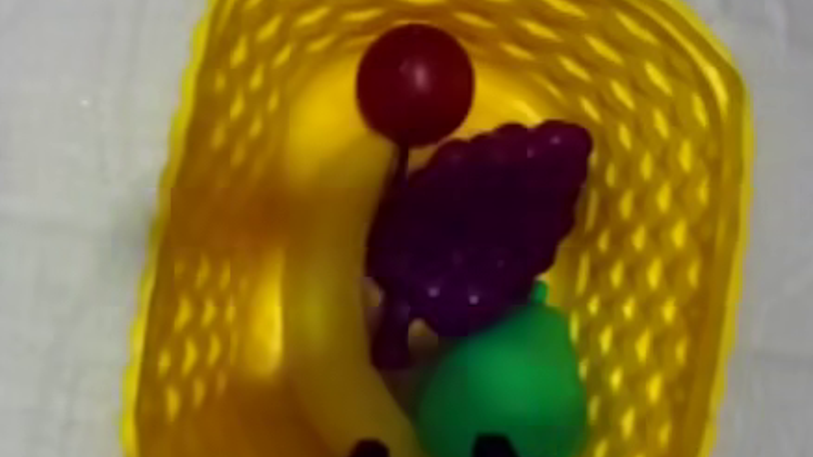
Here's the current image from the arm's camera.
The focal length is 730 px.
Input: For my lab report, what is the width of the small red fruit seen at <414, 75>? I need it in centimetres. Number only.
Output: 4.7
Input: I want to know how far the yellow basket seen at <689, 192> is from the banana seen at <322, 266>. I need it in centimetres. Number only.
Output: 14.0
